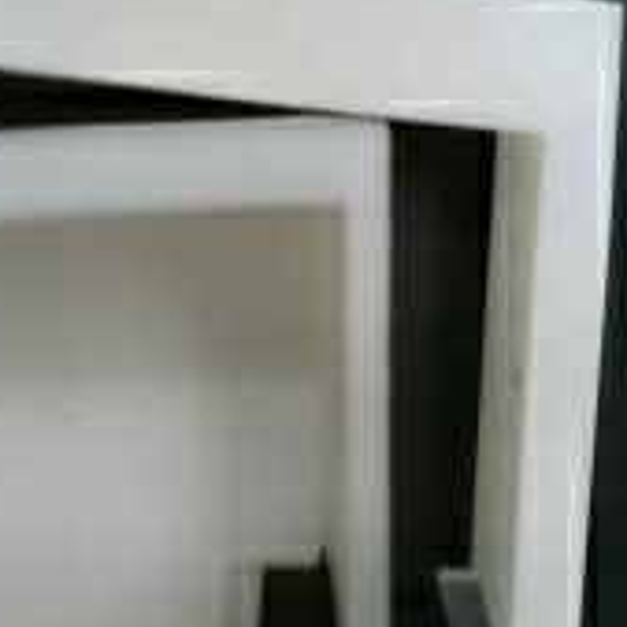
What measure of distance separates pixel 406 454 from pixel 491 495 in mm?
26

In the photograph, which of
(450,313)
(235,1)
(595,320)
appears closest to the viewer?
(235,1)

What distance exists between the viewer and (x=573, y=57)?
0.504 feet

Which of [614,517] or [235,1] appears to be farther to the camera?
[614,517]

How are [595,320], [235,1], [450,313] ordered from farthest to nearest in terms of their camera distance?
[450,313]
[595,320]
[235,1]

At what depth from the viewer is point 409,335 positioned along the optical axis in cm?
18.4

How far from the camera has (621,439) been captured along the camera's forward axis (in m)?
0.20

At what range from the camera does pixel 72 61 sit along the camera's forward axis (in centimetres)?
13.9

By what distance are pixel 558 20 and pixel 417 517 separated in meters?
0.09

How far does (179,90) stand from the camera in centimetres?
14.4

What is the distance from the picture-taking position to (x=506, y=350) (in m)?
0.17

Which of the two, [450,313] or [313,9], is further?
[450,313]

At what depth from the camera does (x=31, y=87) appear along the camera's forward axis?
0.538ft

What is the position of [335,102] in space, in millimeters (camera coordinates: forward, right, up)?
(147, 6, 30)

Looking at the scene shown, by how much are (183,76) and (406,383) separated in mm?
87

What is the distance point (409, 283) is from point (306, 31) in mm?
60

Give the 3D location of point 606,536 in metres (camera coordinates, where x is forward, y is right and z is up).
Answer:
(0.198, 0.098, -0.042)

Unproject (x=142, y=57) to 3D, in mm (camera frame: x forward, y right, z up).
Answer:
(141, -41, 35)

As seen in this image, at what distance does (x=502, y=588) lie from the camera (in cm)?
17.2

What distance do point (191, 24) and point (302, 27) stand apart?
1.06 inches

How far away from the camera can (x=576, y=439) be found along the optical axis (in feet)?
0.54
